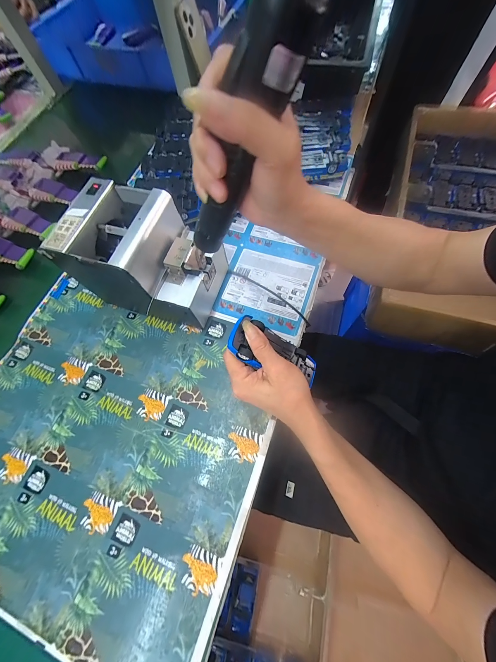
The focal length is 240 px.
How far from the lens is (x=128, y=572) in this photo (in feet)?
0.91

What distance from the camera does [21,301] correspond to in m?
0.47

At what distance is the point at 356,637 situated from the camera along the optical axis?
0.53 metres

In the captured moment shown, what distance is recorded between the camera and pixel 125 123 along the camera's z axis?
0.79 metres

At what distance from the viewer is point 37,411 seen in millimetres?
356

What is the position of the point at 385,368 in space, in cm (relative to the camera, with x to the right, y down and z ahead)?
(25.7, 7.1, 44.9)

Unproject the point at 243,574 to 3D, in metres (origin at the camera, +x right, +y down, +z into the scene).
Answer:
(-0.010, 0.571, 0.560)

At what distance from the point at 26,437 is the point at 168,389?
213 mm

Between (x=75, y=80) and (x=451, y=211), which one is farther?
(x=75, y=80)

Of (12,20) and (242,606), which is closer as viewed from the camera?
(242,606)

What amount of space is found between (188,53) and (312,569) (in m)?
1.22

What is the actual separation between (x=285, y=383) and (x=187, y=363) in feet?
0.56

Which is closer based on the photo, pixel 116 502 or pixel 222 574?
pixel 222 574

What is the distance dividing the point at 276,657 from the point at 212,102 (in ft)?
3.00

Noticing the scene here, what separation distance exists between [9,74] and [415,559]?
1.38 meters

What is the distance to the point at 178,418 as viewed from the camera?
33.8 centimetres

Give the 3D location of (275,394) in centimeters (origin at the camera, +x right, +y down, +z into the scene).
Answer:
(2.9, 6.9, 25.9)

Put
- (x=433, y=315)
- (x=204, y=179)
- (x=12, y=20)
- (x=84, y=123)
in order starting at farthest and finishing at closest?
(x=84, y=123)
(x=12, y=20)
(x=433, y=315)
(x=204, y=179)

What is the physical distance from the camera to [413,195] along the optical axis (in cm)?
55.2

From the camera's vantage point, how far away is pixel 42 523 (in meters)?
0.30

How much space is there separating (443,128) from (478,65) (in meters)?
0.19

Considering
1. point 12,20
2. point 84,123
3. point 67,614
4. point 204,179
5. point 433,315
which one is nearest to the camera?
point 204,179

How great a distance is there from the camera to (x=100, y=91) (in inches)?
28.35
